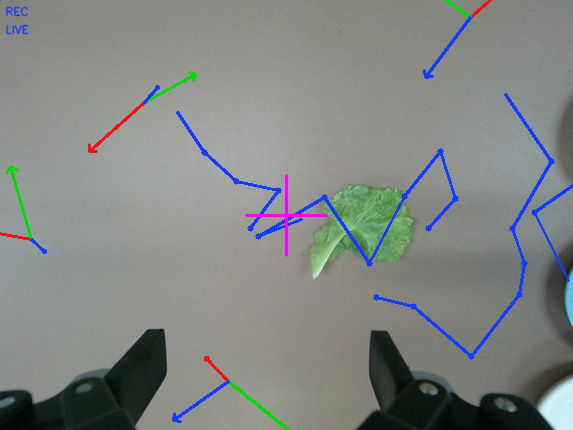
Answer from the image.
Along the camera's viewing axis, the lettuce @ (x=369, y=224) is 50.6 cm out.
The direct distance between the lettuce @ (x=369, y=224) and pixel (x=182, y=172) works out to 30.4 cm.
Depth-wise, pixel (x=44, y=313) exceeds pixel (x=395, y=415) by 53.9 cm.
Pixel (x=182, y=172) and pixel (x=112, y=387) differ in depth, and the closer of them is pixel (x=112, y=387).
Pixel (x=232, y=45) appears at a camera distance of 52.2 cm.
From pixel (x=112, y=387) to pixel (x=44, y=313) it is 65.6 cm.
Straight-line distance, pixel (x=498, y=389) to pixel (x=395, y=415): 55.8 cm.
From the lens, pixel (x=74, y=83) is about 56.8 cm away.
